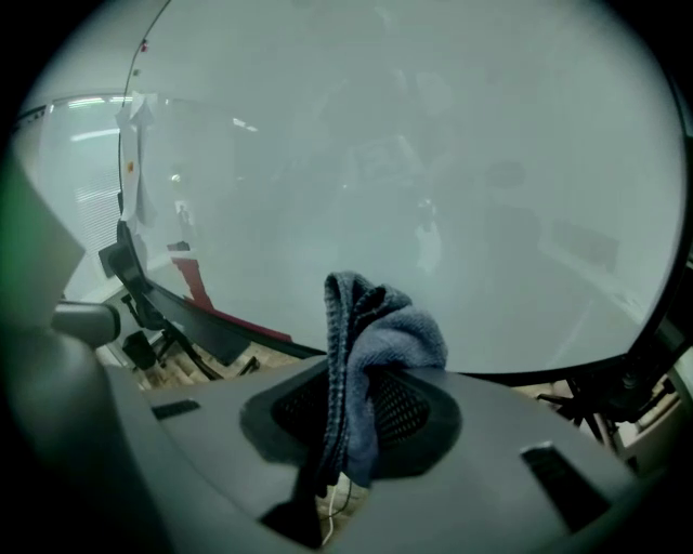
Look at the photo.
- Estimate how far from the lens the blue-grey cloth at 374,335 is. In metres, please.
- About 0.087m.
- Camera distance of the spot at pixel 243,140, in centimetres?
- Estimated at 25.8cm.
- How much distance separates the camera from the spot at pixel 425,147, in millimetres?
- That's 171mm.
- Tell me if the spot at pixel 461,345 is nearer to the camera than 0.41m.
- yes
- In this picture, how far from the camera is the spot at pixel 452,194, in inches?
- Roughly 7.1in.
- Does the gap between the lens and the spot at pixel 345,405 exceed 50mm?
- yes
